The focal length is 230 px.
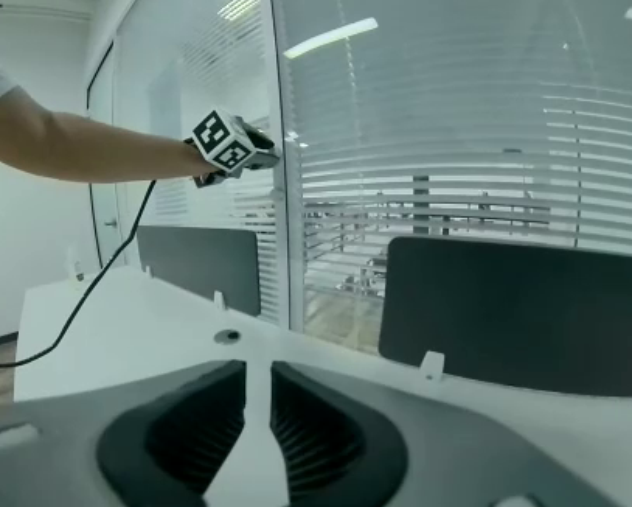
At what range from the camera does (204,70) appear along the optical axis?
21.99 inches

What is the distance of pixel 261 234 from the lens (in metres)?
0.57

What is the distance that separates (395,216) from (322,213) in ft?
0.48

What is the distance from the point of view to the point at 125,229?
1047 mm

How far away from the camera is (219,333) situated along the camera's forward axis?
0.54m

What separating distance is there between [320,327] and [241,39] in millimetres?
783

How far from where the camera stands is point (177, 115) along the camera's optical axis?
0.65 metres

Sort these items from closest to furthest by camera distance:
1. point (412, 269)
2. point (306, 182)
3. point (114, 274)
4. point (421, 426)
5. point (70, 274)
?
point (421, 426) → point (412, 269) → point (306, 182) → point (70, 274) → point (114, 274)

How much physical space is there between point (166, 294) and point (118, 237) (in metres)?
0.84

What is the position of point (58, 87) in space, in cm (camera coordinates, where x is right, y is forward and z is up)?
(-232.8, 105.8, 162.9)

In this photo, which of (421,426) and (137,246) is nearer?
(421,426)

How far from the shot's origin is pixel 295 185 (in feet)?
1.68

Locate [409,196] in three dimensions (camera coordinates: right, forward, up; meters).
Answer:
(0.168, 0.417, 0.099)

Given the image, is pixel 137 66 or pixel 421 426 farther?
pixel 137 66

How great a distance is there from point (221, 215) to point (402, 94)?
0.54 m

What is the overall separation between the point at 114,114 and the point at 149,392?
59.97 inches

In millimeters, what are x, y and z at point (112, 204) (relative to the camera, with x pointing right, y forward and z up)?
(-1293, 1129, 320)

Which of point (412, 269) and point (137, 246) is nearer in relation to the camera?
point (412, 269)

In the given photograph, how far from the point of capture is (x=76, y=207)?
1434 millimetres

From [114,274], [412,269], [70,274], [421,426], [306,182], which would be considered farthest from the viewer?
[114,274]

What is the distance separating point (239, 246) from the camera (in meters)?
0.58

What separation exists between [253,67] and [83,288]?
1097 mm

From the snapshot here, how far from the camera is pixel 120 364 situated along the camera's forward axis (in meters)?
0.37
